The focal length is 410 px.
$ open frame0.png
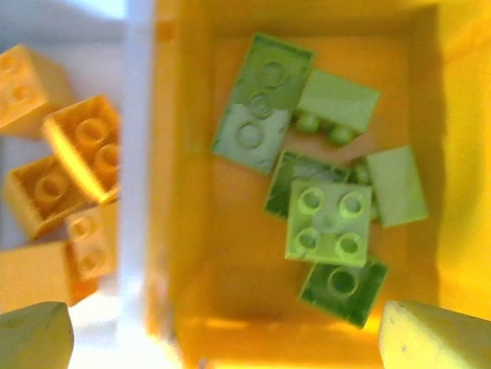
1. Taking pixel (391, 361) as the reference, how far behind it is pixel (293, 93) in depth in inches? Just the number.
4.2
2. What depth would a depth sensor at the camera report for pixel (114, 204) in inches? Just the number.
7.5
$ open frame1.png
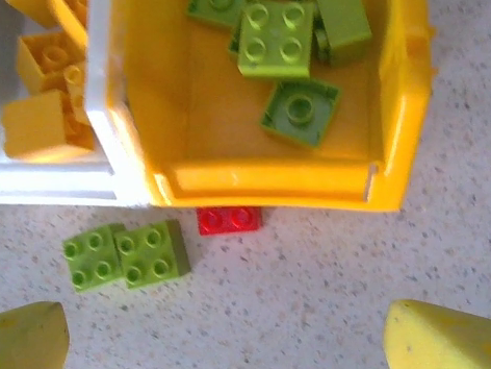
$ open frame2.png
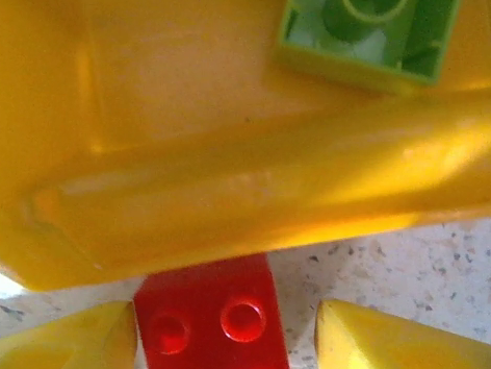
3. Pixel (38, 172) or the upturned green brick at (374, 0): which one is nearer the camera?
pixel (38, 172)
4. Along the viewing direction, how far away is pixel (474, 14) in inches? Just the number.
3.9
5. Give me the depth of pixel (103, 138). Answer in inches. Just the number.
3.8
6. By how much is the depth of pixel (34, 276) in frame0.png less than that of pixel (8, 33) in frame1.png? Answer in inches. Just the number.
2.1
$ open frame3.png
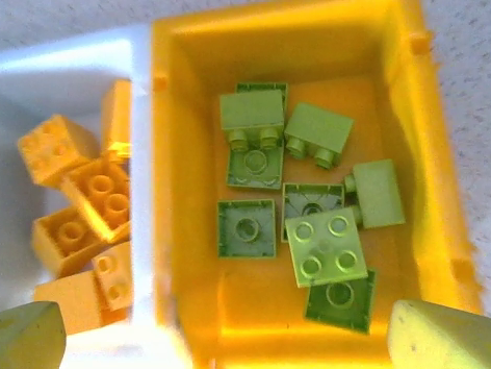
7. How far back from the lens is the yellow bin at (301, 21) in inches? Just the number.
7.3
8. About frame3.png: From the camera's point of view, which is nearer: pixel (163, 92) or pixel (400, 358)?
pixel (400, 358)
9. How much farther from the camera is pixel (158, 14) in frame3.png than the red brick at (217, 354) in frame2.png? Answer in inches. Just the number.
7.6
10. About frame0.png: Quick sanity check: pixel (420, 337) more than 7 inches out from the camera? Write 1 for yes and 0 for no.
0
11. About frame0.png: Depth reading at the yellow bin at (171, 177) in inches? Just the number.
5.4
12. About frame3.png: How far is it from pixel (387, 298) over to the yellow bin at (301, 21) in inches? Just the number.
5.8
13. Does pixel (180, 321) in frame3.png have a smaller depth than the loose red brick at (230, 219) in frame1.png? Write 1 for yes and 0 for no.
1
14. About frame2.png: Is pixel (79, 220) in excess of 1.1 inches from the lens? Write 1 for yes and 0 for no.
1
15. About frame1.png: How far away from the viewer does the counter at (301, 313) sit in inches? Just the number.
8.6
